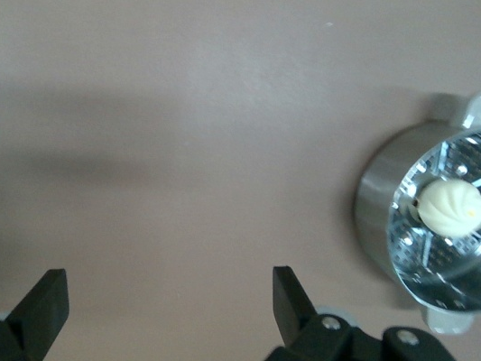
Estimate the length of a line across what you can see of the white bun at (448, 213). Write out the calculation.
True size: about 7.7 cm
Endpoints: (448, 180), (448, 237)
Size in pixels = 237 - 180 = 57 px
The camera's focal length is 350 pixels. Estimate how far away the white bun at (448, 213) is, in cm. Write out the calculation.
Depth = focal length * true size / size in pixels = 350 * 7.7 / 57 = 47.3 cm
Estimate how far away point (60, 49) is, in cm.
42.6
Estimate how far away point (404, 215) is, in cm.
49.7
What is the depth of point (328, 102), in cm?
46.2
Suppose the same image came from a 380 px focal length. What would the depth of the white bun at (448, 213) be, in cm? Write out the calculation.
Depth = focal length * true size / size in pixels = 380 * 7.7 / 57 = 51.3 cm
